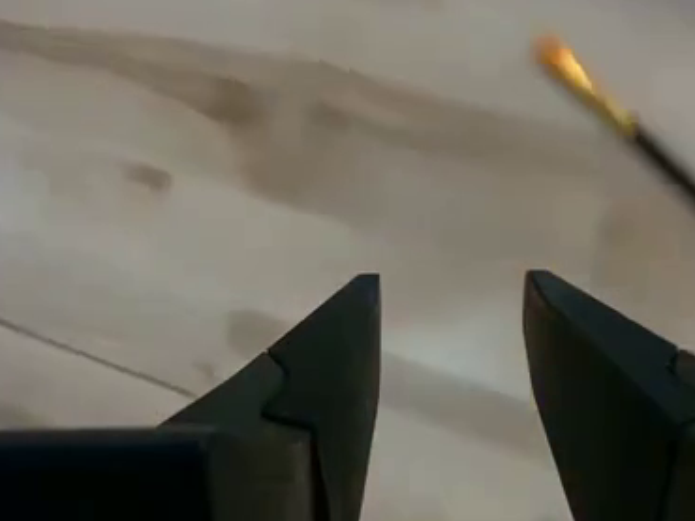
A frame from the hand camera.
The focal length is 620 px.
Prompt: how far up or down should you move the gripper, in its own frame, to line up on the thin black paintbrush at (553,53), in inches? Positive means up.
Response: 1.1

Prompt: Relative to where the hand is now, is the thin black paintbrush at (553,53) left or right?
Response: right

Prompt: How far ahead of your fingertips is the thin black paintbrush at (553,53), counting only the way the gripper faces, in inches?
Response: 5.4

